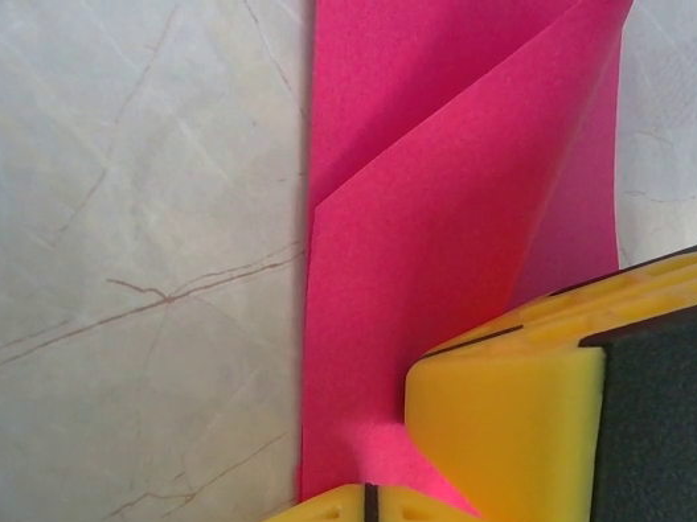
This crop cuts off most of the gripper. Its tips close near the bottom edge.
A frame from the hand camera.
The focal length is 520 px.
Pointing the fingers straight at the pink paper near x=456, y=105 calls for a shift of 1.5 centimetres right and 6.6 centimetres up.
The gripper's remaining advance to be level with the pink paper near x=456, y=105 is 3.3 centimetres.
